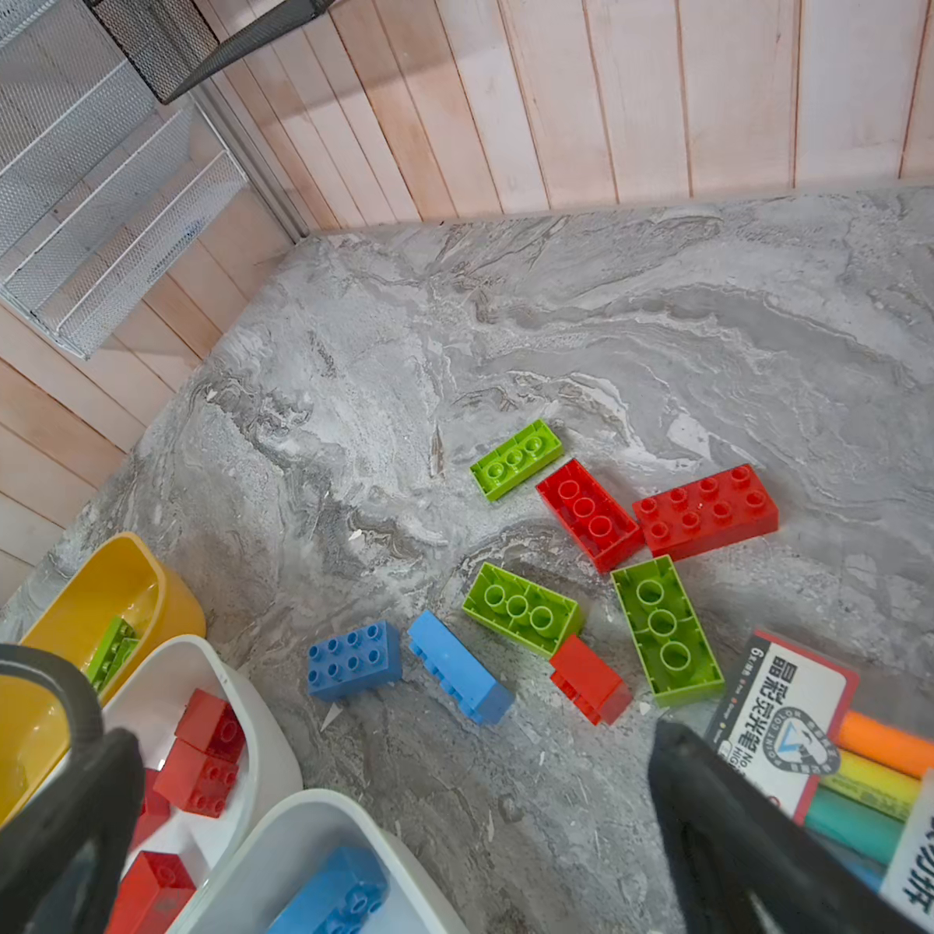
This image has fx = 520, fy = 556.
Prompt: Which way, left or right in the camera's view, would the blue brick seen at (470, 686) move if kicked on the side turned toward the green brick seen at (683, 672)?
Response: left

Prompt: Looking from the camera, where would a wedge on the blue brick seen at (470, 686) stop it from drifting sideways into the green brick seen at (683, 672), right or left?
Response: right

